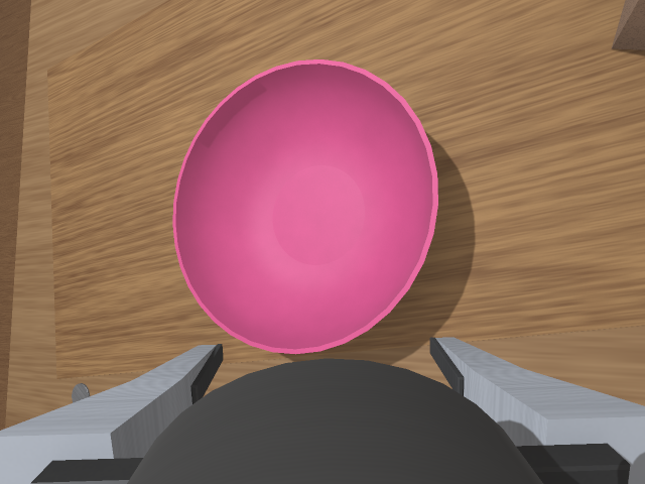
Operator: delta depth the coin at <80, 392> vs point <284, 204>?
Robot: 7.8 cm
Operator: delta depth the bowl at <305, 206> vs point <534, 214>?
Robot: 6.1 cm
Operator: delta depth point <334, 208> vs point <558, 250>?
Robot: 5.8 cm
